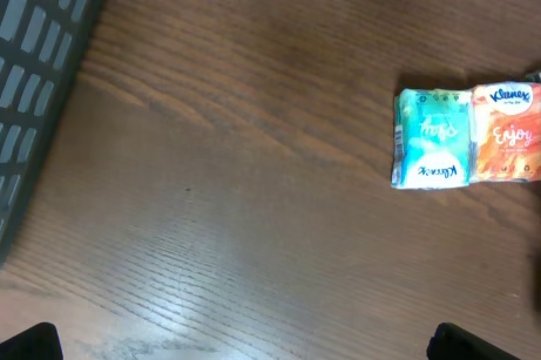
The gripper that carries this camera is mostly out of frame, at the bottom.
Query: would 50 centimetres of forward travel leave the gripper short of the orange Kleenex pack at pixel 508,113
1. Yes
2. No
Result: 2.
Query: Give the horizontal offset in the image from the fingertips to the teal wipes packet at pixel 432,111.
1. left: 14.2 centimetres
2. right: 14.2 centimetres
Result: 2.
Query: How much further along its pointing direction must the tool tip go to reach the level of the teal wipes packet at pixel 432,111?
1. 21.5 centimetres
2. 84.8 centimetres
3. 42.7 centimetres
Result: 1.
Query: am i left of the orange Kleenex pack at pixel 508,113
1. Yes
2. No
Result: 1.
